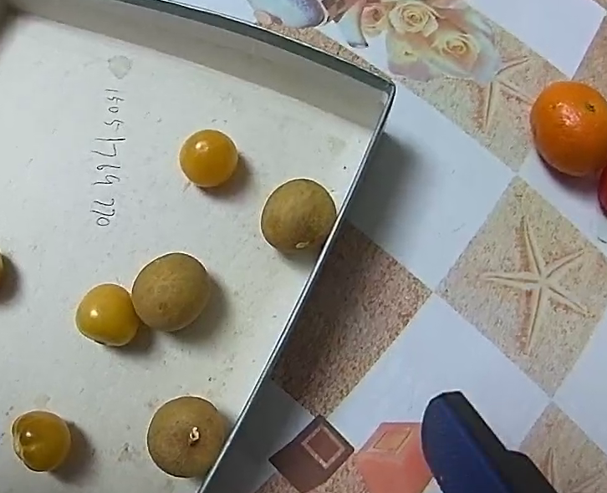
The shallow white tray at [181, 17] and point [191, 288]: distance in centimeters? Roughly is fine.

11

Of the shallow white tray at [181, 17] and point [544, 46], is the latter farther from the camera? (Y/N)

Y

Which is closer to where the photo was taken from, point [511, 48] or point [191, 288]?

point [191, 288]

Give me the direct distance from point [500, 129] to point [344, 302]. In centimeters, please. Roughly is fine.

10

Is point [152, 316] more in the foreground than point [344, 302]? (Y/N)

Y

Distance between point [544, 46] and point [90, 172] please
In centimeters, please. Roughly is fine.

22

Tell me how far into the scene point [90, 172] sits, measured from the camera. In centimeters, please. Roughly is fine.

20

